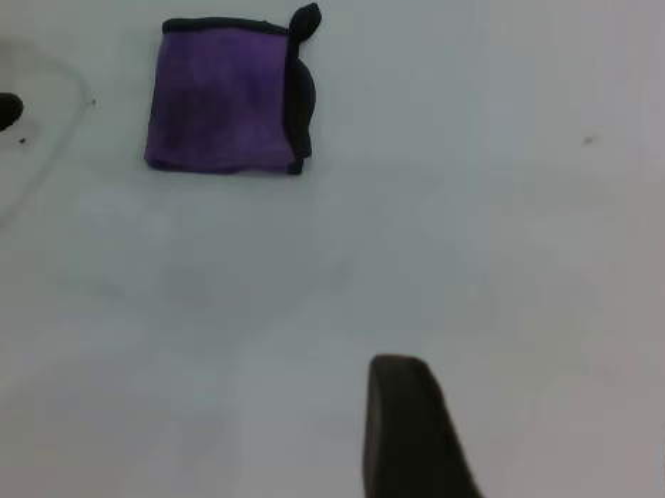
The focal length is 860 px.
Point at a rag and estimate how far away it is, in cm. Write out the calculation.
Location: (224, 97)
Opposite edges: (155, 81), (315, 92)
Span in the image = sqrt((315 - 155)^2 + (92 - 81)^2) = 160 px
True span: about 11.1 cm
Distance from the camera = focal length * true span / span in the image = 860 * 11.1 / 160 = 59.7 cm
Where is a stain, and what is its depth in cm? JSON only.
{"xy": [0, 111], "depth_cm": 61.0}
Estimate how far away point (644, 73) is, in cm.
58.3
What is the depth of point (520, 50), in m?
0.601
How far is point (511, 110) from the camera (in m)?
0.576
